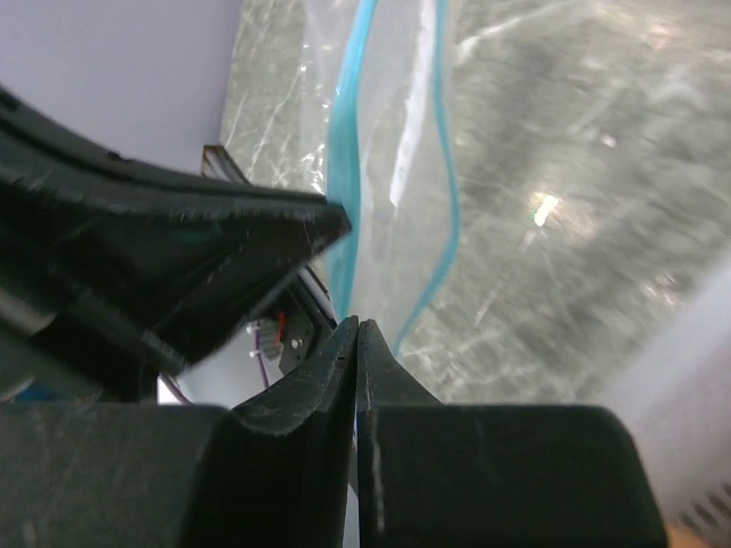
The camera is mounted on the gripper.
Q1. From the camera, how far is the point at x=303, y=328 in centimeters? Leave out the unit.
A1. 50.1

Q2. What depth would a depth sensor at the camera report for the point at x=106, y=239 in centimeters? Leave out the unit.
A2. 13.5

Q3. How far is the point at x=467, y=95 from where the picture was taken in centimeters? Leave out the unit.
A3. 30.6

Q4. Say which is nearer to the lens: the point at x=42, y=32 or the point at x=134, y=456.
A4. point at x=134, y=456

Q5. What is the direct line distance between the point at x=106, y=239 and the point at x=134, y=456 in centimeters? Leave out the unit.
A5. 12.4

